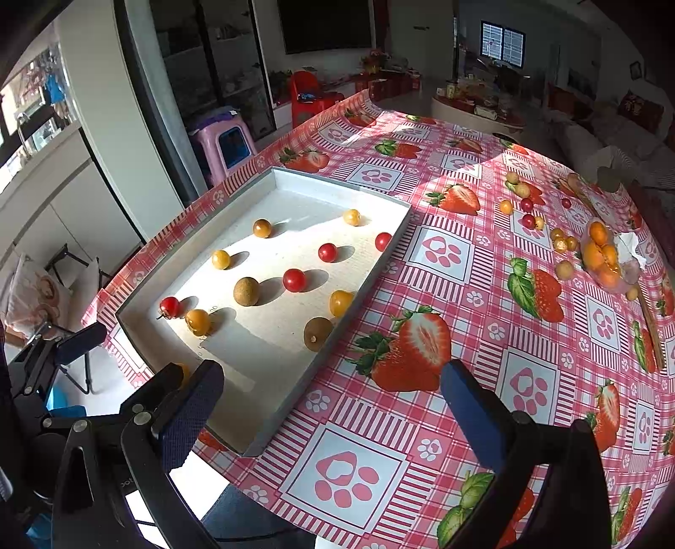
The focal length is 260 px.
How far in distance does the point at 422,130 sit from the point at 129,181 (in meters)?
1.211

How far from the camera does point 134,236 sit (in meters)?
1.061

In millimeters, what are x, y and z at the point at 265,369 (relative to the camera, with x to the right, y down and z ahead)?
(-54, 67, 205)

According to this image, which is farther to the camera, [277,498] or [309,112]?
[309,112]

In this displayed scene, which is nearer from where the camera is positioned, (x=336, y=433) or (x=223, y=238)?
(x=336, y=433)

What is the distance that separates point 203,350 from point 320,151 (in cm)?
38.8

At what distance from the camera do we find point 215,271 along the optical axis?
0.890ft

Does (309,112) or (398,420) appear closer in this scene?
(398,420)

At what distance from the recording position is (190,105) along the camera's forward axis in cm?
116.2

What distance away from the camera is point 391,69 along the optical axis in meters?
2.535

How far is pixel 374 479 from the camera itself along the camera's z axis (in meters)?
0.150

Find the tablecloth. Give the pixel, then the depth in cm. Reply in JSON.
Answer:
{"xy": [485, 270], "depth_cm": 25.1}

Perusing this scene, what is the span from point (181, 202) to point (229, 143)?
0.431 m

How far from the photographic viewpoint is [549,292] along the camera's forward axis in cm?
22.4

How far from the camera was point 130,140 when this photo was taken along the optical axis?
0.750 m

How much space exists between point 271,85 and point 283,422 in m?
2.324

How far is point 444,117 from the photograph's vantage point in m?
1.382

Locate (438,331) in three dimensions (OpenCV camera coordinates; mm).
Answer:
(97, 39, 217)
